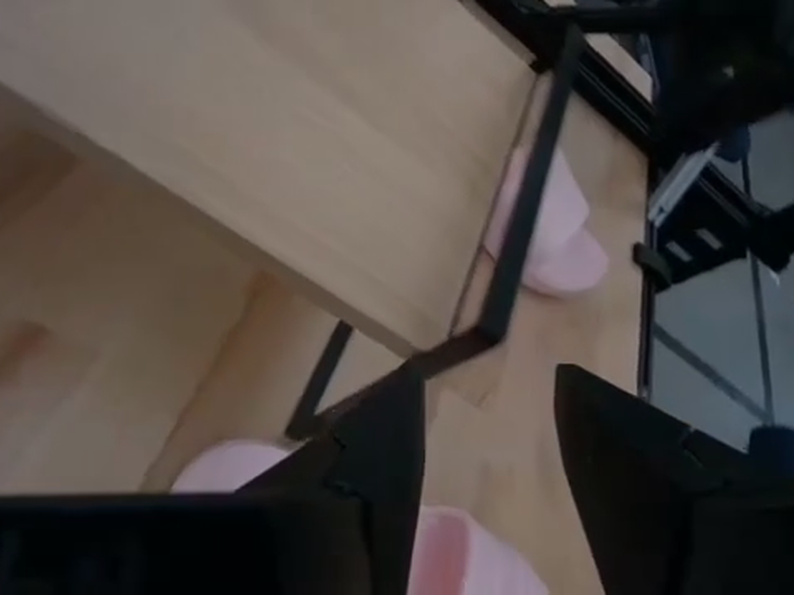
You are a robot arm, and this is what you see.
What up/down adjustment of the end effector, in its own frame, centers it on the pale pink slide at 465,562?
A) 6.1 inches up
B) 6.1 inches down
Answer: B
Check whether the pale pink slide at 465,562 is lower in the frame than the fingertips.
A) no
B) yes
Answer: B
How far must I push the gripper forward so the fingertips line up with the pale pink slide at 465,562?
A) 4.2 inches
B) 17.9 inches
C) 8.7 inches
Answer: A
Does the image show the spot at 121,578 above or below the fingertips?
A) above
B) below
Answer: B
